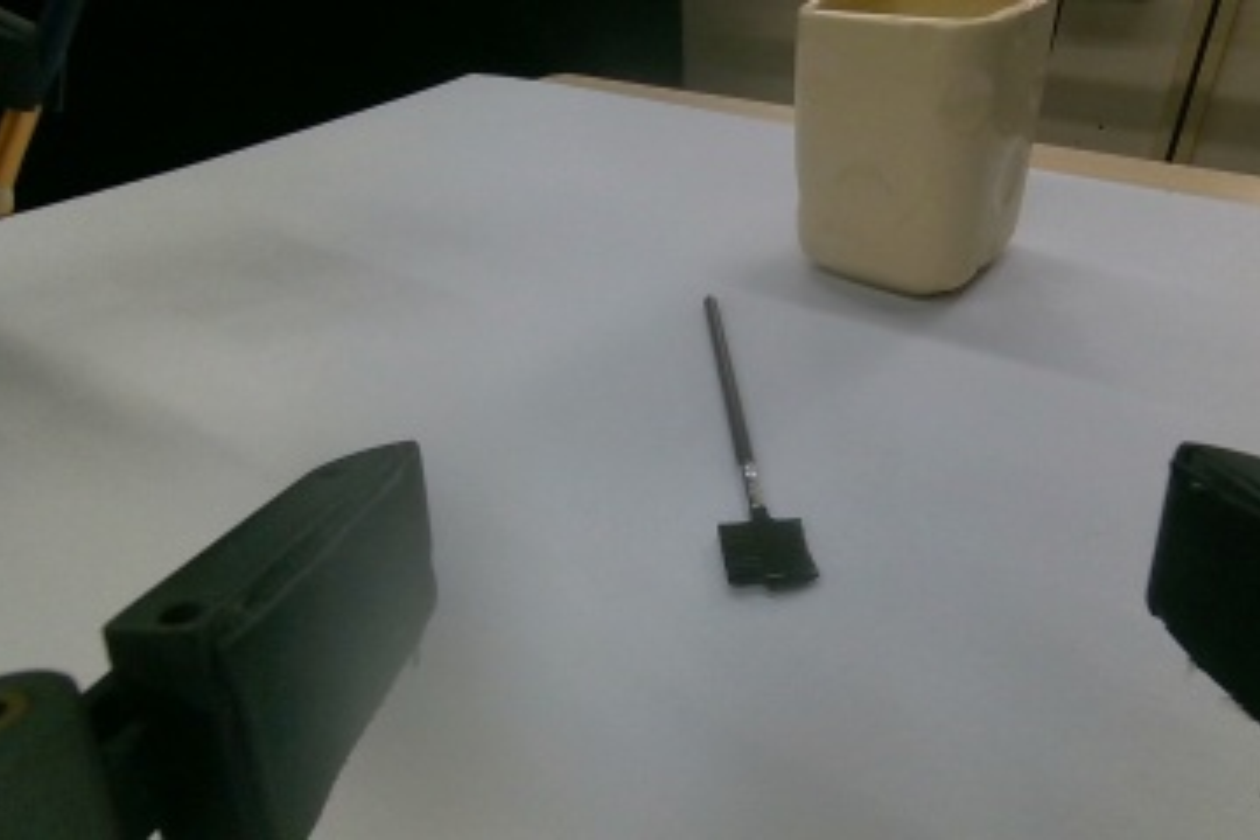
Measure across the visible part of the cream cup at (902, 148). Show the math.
Actual span ≈ 9.5 cm
Endpoints: (796, 148), (1030, 148)
Apparent span = 1030 - 796 = 234 px
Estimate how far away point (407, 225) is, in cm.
42.6
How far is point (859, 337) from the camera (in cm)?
30.4
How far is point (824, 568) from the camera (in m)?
0.213
